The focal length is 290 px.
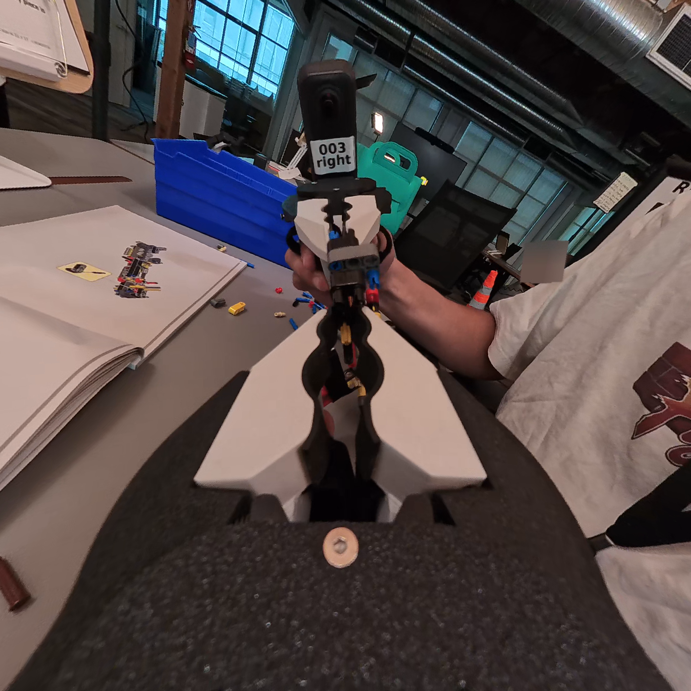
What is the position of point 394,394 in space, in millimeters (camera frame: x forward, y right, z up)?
(87, 15, -15)

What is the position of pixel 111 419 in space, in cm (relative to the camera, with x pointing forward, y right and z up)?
(19.3, -15.6, -4.9)

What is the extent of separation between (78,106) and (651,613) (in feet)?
16.866

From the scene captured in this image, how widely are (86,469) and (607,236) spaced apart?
2.962 feet

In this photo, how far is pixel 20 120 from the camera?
2224mm

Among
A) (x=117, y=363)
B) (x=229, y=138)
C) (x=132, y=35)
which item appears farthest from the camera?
(x=132, y=35)

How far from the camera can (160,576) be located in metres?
0.046

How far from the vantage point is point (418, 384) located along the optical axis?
0.299ft

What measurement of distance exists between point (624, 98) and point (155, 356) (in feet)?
20.110

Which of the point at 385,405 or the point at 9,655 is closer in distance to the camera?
the point at 385,405

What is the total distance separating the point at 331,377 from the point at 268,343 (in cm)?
18.6

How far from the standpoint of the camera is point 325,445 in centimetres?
23.2

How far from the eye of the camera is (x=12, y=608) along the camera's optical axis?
0.117 meters

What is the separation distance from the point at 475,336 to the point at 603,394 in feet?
0.526

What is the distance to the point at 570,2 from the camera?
2396 mm

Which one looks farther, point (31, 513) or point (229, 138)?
point (229, 138)

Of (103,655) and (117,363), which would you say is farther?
(117,363)

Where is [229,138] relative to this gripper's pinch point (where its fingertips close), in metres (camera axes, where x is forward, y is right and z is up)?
(0.611, -0.305, 0.532)

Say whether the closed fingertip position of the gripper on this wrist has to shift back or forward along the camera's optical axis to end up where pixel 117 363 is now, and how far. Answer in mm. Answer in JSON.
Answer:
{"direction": "forward", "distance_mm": 51}

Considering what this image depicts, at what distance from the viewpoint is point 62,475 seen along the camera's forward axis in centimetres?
15.9

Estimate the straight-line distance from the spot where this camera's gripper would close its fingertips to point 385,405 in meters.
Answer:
0.077

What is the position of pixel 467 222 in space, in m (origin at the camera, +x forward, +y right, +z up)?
(1.258, 0.530, 0.533)

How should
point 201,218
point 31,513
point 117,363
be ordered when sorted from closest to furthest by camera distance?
point 31,513, point 117,363, point 201,218

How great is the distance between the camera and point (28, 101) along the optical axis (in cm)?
260.9

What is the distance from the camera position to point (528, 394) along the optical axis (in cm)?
31.8

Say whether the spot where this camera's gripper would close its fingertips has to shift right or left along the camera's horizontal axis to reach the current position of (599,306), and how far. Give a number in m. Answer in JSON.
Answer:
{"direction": "right", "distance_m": 0.258}

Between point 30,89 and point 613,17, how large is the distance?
5.373 m
